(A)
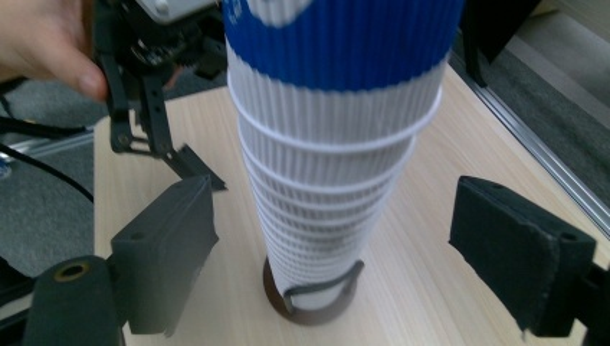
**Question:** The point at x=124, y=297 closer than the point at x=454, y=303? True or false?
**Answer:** True.

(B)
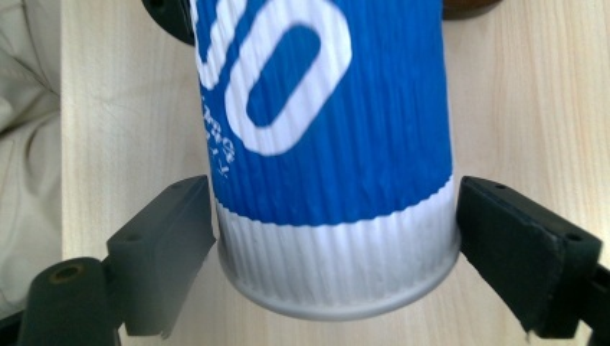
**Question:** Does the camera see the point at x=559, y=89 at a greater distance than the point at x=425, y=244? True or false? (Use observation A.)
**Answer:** True.

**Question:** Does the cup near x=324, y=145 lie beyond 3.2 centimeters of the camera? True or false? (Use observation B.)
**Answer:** True.

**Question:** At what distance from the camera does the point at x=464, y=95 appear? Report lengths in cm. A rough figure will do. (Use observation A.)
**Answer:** Looks like 51 centimeters.

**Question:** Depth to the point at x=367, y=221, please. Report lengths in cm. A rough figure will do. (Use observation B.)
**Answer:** Approximately 7 centimeters.

